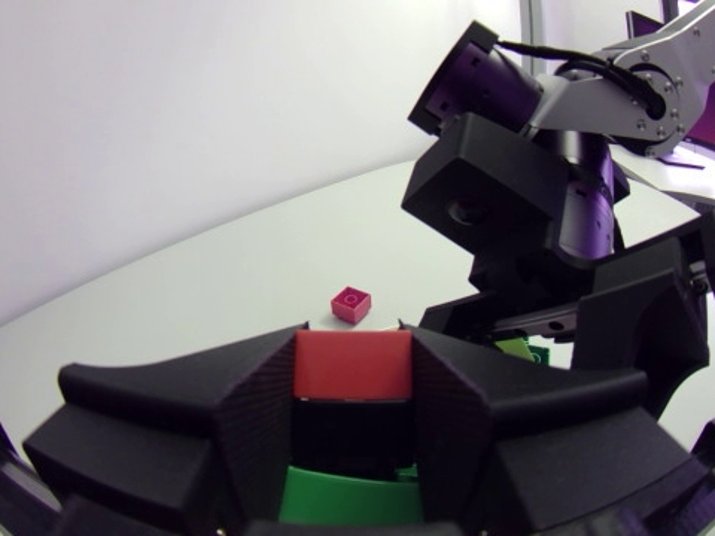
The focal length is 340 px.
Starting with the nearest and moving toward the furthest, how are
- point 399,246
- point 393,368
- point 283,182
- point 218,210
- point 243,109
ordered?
1. point 393,368
2. point 399,246
3. point 243,109
4. point 218,210
5. point 283,182

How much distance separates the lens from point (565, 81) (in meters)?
0.129

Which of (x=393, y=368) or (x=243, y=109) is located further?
(x=243, y=109)

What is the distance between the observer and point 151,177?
1.614 ft

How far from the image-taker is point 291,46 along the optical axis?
54.3 cm

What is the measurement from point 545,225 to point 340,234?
44.1 cm

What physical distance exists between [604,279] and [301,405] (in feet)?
0.309

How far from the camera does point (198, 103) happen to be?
489mm

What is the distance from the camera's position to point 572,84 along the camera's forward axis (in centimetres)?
12.6

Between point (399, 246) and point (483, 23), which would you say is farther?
point (483, 23)

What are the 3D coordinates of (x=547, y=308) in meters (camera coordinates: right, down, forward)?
(0.071, 0.016, 0.112)

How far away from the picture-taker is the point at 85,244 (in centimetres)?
45.2

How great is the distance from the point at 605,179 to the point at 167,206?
619mm

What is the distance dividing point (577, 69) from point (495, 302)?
0.133m

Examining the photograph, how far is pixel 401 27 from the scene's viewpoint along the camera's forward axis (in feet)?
2.196

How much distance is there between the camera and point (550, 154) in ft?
0.379

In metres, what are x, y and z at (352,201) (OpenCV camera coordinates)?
(-0.010, -0.126, 0.638)

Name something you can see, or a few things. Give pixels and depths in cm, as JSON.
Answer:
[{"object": "red plastic brick", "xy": [355, 365], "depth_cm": 8.9}]
